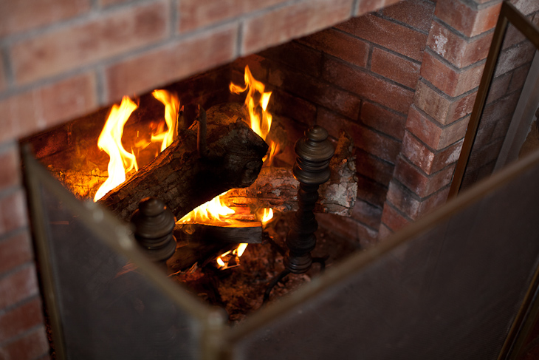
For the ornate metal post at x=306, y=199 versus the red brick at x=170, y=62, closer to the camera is the red brick.
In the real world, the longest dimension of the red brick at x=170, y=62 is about 0.2 metres.
